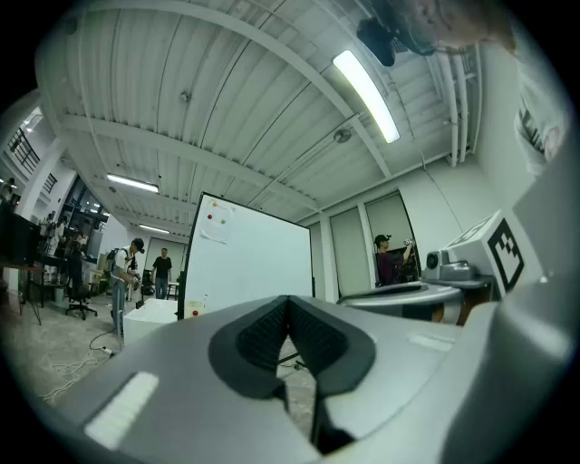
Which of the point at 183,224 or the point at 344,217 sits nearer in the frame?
the point at 344,217

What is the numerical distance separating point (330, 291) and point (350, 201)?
6.241ft

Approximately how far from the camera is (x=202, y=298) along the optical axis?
678 millimetres

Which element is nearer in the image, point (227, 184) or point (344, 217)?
point (227, 184)

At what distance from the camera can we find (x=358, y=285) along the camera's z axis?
2.304m

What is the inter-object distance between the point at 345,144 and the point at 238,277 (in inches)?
79.41

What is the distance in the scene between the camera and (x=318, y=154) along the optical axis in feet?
5.912

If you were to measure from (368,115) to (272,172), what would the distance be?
160.1 centimetres

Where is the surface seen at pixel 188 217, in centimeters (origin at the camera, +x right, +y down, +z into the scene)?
(-293.8, -41.6, 341.5)

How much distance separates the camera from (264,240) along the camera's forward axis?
1.094m

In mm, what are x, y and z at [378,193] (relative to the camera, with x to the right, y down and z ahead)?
(1643, -705, 2232)

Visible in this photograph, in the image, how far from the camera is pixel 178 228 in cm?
373.4

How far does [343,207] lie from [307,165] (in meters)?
1.265

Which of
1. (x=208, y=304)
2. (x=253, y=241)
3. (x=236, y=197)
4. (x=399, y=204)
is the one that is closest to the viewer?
(x=208, y=304)

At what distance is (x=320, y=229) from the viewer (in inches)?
126.67

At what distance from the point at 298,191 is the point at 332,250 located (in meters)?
1.429

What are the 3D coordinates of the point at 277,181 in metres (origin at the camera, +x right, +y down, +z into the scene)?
(-0.215, -0.893, 2.363)

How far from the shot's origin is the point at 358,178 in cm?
223.7

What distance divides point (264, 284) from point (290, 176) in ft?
6.061

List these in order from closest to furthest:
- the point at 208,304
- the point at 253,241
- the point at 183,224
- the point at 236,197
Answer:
the point at 208,304, the point at 253,241, the point at 236,197, the point at 183,224

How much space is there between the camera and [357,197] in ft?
8.352

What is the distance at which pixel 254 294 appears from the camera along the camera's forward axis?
0.914 meters
